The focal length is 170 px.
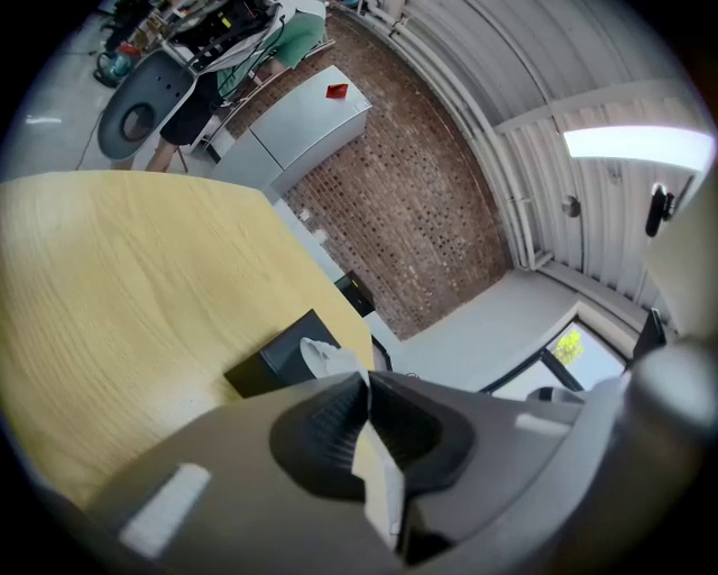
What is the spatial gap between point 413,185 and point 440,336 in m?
1.936

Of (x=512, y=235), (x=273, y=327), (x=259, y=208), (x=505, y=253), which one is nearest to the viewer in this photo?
(x=273, y=327)

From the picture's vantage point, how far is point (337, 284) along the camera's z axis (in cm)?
184.7

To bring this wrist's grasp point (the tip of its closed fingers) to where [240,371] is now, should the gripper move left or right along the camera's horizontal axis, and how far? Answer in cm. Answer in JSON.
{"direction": "left", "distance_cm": 11.9}

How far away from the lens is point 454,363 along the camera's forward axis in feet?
5.844

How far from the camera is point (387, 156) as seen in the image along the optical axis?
1498 millimetres

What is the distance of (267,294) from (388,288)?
192.0cm

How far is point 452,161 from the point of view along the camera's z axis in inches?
59.38

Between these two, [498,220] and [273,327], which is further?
[498,220]

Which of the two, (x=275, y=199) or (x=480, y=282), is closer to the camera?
(x=275, y=199)

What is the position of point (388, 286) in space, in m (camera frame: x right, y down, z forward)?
(0.315, -0.002, 2.108)

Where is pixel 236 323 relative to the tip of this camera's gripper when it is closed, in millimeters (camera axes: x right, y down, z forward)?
(-162, -9, 64)

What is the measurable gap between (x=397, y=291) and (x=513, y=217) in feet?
5.566

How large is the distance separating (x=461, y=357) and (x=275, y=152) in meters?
2.731

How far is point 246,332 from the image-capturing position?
7.08 inches

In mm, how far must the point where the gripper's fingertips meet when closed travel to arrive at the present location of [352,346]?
324

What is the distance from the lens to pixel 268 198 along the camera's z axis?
1.327m

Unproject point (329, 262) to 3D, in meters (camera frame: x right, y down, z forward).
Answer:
(-0.399, -0.290, 1.932)

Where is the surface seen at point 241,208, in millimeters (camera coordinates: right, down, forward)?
(-268, -174, 306)

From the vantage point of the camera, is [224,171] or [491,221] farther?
[491,221]

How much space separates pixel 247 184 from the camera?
1068mm

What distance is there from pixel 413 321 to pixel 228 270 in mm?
2395

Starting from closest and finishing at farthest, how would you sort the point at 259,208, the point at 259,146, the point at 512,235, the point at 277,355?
the point at 277,355 → the point at 259,208 → the point at 259,146 → the point at 512,235

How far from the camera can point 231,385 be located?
12.7 cm

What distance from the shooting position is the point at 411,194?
65.72 inches

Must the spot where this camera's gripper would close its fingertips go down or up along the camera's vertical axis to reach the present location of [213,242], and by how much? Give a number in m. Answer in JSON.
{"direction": "up", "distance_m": 0.121}

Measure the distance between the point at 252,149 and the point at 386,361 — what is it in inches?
112.87
